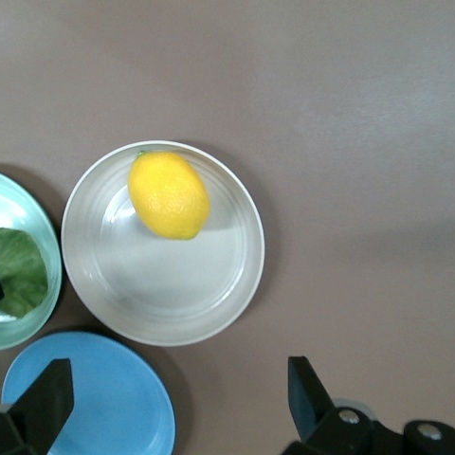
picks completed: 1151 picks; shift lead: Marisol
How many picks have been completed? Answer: 1151 picks have been completed.
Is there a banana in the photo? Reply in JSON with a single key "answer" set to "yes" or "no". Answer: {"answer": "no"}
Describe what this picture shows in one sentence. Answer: A gripper hovers over a grey-brown surface holding a pale dish with a lemon on it, a blue plate, and a light green dish with a leafy green item.
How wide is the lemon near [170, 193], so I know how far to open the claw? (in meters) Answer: 0.069 metres
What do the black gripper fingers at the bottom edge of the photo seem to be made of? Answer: Probably black plastic
